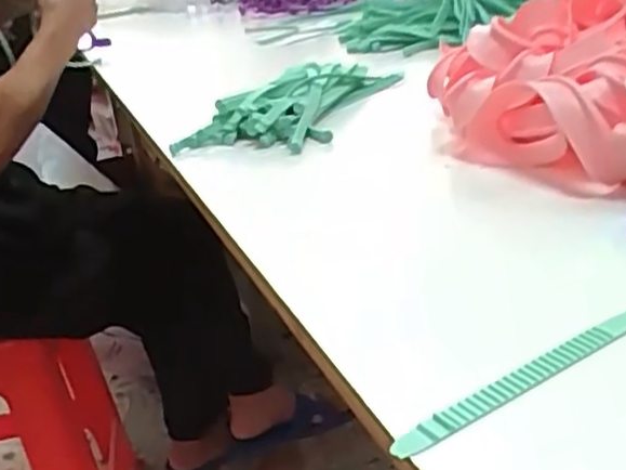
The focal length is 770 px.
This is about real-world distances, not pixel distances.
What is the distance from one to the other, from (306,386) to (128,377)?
16.02 inches

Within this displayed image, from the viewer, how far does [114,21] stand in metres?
1.893

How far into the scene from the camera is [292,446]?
142.5 cm

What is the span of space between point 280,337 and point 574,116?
3.426 feet

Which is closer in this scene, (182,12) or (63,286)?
(63,286)

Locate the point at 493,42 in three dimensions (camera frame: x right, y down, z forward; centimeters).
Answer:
(14.4, -15.4, 62.8)

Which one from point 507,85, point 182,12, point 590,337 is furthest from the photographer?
point 182,12

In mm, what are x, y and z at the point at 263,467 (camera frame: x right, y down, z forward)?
(-92, 427, 1423)

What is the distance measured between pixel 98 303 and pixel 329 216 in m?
0.500

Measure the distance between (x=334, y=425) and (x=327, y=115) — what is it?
0.797 metres

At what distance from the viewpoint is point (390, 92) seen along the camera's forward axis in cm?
86.2

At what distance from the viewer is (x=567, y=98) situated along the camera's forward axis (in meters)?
0.520

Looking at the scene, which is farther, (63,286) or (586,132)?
(63,286)

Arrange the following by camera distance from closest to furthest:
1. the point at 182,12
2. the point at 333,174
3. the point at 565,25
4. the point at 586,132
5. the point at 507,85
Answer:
the point at 586,132
the point at 507,85
the point at 565,25
the point at 333,174
the point at 182,12

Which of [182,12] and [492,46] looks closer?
[492,46]

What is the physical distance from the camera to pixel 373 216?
84.4 cm

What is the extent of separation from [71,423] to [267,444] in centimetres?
42.0

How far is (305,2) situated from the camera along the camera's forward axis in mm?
1631

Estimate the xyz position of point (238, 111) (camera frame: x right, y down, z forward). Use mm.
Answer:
(-70, -117, 727)

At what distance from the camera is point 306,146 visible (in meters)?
0.690

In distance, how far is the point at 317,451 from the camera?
55.99 inches

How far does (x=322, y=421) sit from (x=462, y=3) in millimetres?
778

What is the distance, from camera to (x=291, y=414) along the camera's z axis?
4.454 feet
